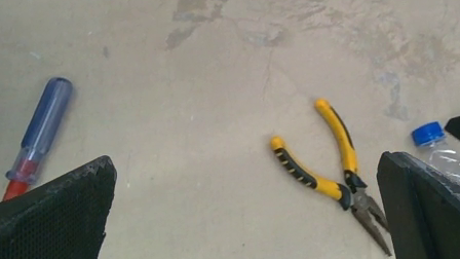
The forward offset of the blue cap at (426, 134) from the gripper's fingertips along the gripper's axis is 0.19 m.
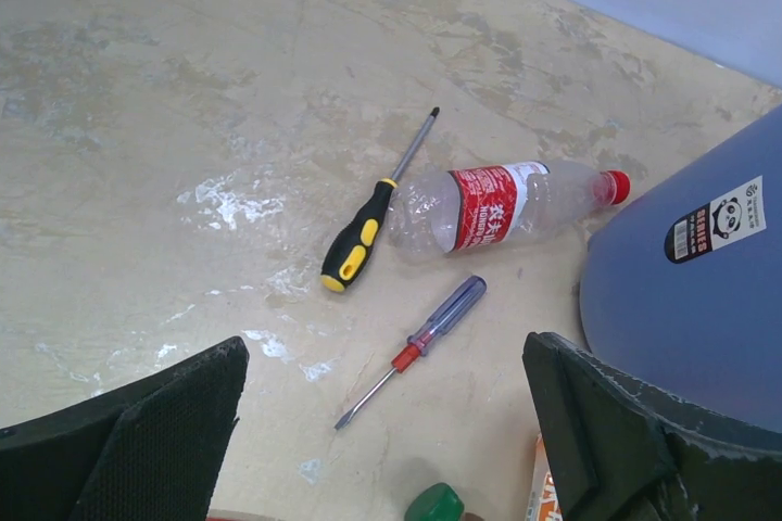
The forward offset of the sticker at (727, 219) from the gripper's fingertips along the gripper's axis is 0.10 m.
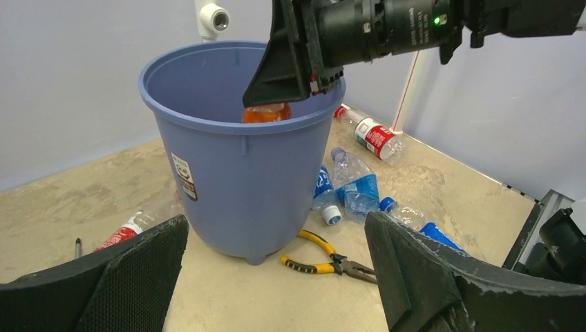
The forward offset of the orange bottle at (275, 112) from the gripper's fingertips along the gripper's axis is 0.20 m.
